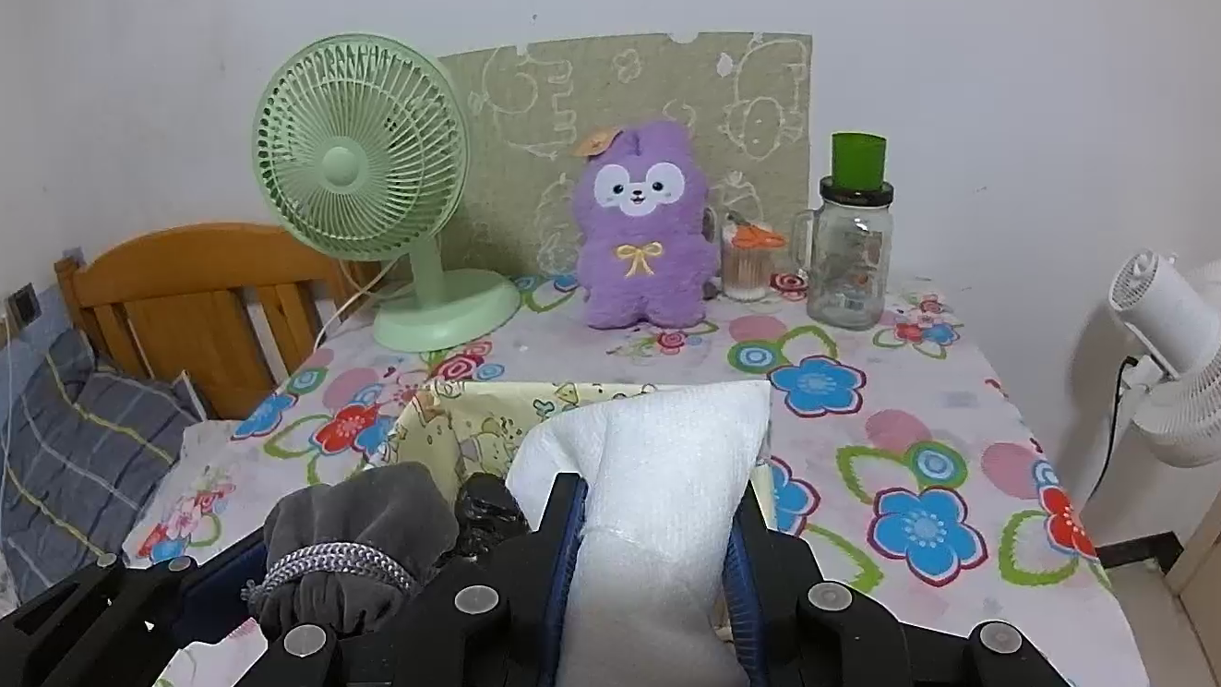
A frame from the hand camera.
**Question:** If the camera image is displayed rotated a half-turn, which side, left or right, would the green desk fan be on relative to the purple plush toy?
**Answer:** Right

**Question:** Drawing a vertical divider line midway between the green desk fan and the purple plush toy, which side of it is the green desk fan on, left or right?
**Answer:** Left

